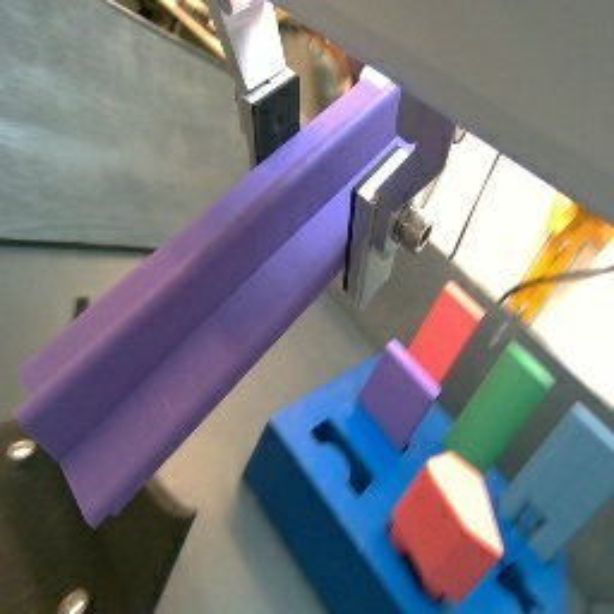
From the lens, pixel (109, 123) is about 39.8cm away.
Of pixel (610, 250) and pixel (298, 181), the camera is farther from pixel (610, 250).
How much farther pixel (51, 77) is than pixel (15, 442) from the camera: 14.3cm.
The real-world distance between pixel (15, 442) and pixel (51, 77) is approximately 27.6cm.
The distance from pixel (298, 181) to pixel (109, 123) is 36.1cm.
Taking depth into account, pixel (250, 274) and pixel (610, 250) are 57.4cm apart.
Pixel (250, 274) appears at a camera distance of 12.3cm.
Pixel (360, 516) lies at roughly 25.5cm from the camera.
